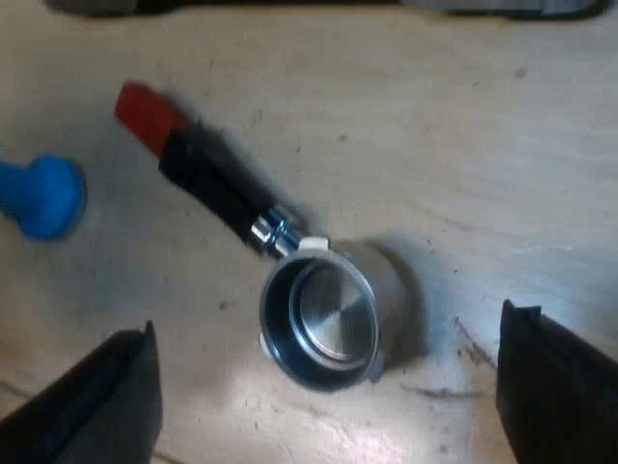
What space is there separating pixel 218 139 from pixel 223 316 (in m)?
0.10

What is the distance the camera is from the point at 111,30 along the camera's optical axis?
1.222 ft

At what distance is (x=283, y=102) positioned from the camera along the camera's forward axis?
1.022 ft

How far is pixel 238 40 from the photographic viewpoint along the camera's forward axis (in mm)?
330

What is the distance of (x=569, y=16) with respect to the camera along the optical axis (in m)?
0.26

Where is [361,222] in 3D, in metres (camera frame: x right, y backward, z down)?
(0.021, -0.283, -0.010)

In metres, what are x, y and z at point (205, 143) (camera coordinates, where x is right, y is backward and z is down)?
(-0.060, -0.313, -0.053)

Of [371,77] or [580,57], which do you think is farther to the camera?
[371,77]

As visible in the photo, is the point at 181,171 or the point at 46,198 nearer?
the point at 181,171

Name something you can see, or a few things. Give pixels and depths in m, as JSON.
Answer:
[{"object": "blue tamper", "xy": [42, 198], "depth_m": 0.349}]

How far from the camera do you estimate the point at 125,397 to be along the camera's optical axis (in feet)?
0.29

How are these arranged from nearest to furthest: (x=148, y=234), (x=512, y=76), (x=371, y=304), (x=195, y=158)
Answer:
(x=371, y=304)
(x=512, y=76)
(x=195, y=158)
(x=148, y=234)

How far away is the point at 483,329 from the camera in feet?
0.83

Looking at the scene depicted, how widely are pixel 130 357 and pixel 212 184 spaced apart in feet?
0.68

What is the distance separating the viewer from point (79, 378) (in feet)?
0.27

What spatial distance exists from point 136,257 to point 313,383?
0.482ft

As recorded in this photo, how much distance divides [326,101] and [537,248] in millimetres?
126

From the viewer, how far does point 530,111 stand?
0.842 ft
